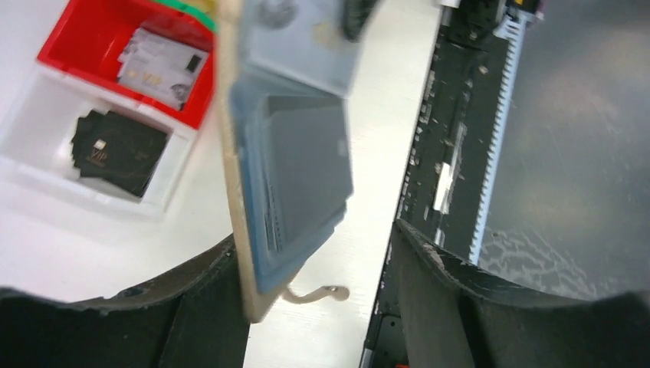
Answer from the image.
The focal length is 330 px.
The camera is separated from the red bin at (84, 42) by 41.2 cm.
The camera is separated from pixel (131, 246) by 43.3 cm.
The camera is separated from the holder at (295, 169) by 13.1 cm.
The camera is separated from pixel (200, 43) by 43.7 cm.
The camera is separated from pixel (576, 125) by 50.4 cm.
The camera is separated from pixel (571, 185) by 49.3 cm.
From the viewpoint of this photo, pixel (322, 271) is 45.0 cm away.
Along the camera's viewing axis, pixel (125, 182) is 42.2 cm out.
